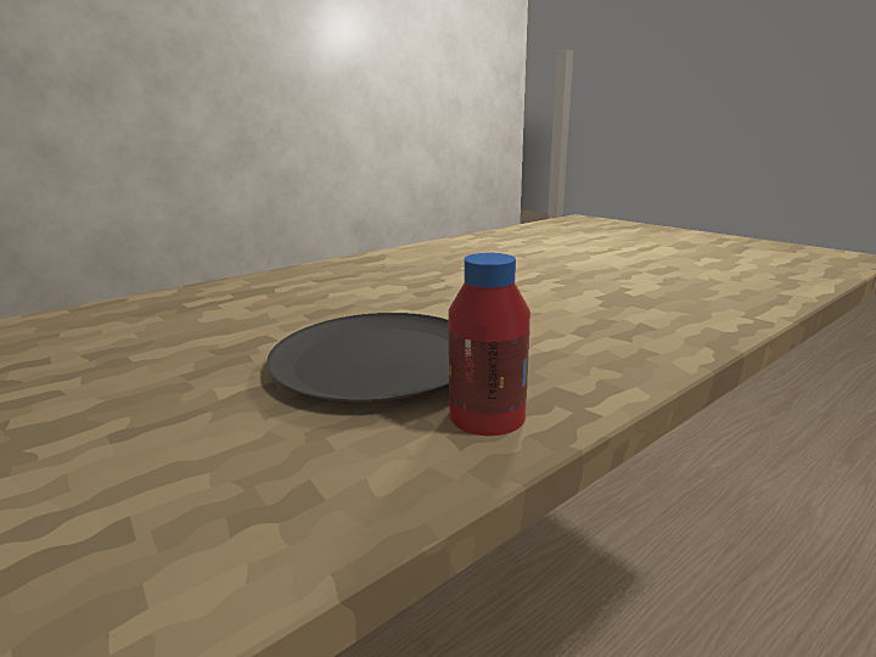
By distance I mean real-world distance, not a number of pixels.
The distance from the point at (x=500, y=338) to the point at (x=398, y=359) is 141 millimetres.
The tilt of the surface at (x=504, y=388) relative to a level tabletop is 90°.
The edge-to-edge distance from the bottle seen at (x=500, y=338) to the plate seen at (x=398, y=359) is 8 millimetres.
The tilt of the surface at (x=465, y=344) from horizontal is 90°.
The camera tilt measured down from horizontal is 21°.
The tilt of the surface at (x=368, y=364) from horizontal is 0°.
